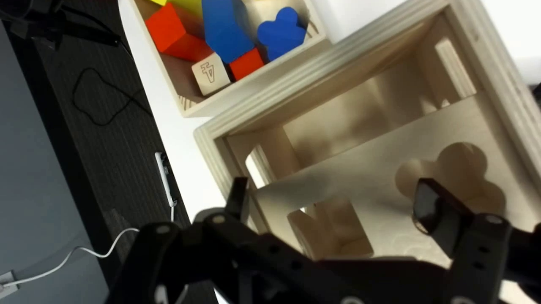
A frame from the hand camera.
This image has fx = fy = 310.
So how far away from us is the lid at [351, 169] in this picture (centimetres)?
approx. 15.7 centimetres
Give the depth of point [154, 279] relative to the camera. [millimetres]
approx. 84 millimetres
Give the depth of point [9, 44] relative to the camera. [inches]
approx. 51.6 inches
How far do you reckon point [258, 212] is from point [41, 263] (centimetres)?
approx. 131.5 centimetres
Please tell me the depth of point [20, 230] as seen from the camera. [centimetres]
approx. 110.8 centimetres
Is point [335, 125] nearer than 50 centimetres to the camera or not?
yes
